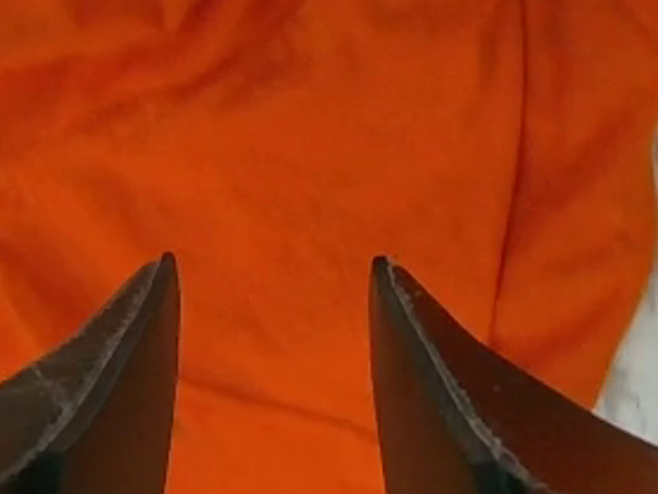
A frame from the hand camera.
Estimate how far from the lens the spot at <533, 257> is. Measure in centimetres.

24.8

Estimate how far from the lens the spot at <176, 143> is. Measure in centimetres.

27.4

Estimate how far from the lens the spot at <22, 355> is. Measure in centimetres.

32.7

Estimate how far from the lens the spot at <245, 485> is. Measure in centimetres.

31.9

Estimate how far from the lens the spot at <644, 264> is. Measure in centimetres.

24.8

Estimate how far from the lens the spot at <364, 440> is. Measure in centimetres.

29.1

